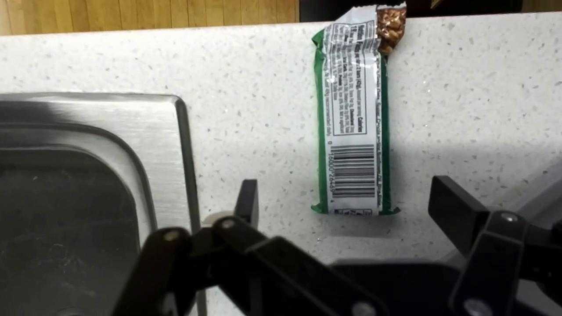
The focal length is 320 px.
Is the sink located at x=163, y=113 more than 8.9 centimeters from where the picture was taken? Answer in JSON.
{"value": true}
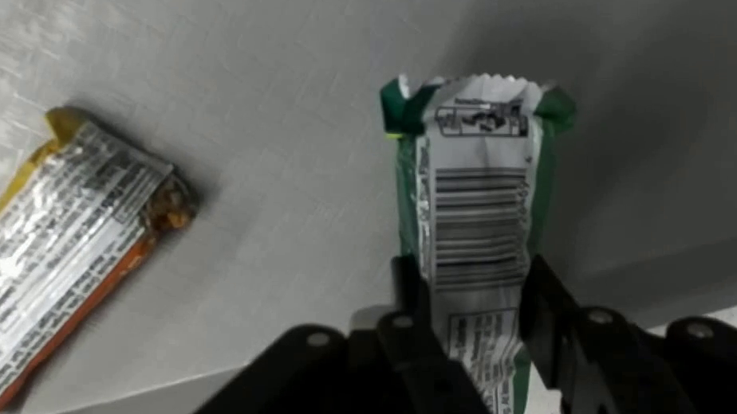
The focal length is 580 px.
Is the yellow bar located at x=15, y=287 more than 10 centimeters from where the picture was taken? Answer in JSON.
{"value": true}
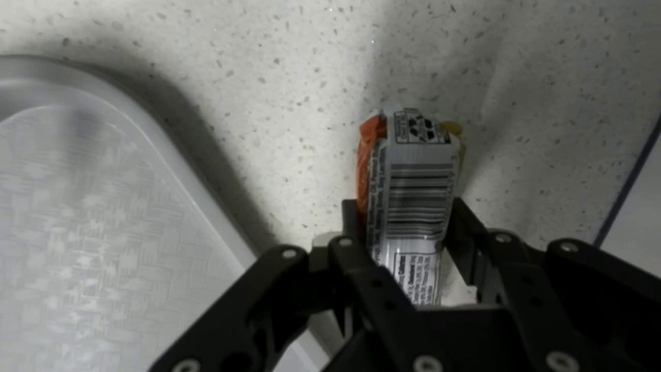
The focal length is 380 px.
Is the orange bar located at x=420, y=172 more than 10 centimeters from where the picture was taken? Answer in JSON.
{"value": true}
